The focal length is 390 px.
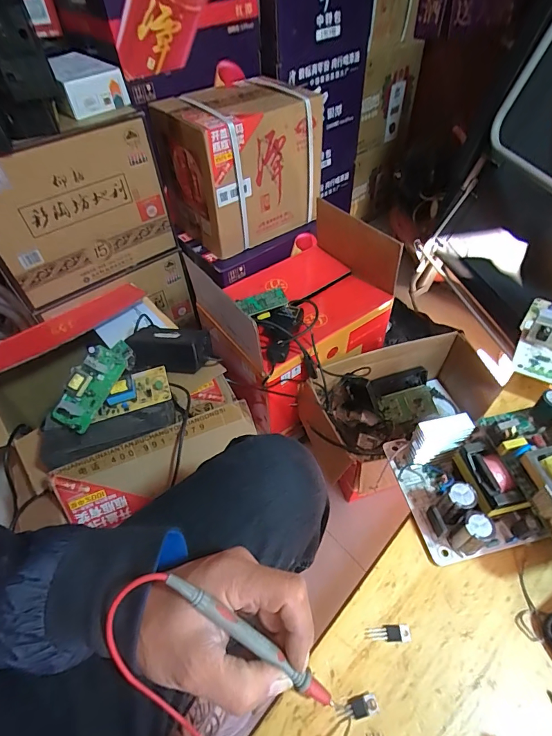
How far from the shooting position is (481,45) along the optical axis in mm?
1189

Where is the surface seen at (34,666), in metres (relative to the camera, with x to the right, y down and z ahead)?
(-0.165, 0.204, 0.271)

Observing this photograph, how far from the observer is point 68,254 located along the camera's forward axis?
83.8 cm

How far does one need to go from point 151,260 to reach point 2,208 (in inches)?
12.94

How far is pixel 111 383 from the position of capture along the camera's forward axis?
0.607 meters

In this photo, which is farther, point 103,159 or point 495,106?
point 495,106

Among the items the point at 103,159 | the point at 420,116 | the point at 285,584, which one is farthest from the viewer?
the point at 420,116

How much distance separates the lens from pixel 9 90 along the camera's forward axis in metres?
0.631

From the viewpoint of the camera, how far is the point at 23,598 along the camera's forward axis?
0.264 m

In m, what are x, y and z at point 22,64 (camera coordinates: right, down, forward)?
(-0.383, -0.459, 0.597)

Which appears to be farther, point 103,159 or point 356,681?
point 103,159

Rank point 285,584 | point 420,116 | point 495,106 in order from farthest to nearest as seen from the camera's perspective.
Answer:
point 420,116 > point 495,106 > point 285,584

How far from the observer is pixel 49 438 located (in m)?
0.613

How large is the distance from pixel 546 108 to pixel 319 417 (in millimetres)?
794

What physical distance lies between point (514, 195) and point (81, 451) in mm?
1027

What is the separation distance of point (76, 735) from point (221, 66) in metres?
1.111

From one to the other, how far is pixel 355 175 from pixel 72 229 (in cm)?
98.7

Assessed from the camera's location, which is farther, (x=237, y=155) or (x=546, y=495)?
(x=237, y=155)

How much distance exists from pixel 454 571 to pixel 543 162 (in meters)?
0.916

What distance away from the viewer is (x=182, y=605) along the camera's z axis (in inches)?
9.68

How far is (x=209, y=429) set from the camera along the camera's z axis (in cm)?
61.8

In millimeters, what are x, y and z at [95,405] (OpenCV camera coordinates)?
(-274, 57, 601)

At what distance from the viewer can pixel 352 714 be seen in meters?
0.253
